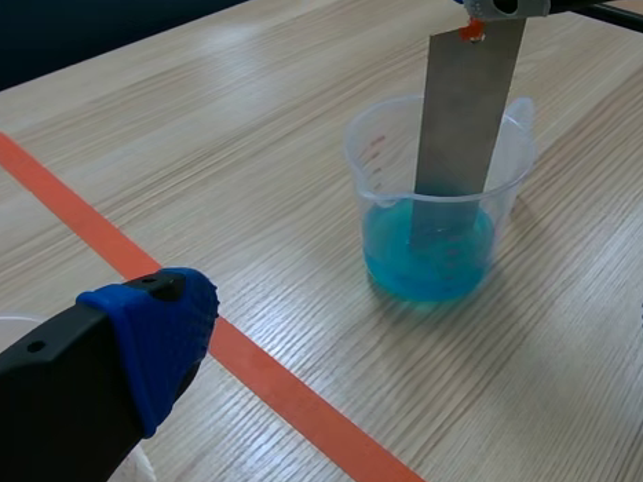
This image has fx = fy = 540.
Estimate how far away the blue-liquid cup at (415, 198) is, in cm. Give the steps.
True span: about 7.8 cm
Edges: (357, 198), (514, 198)
Apparent span = 514 - 357 = 157 px
Depth = focal length * true span / apparent span = 540 * 7.8 / 157 = 26.8 cm
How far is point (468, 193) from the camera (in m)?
0.277
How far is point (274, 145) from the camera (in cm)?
42.0
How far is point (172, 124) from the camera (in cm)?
44.0
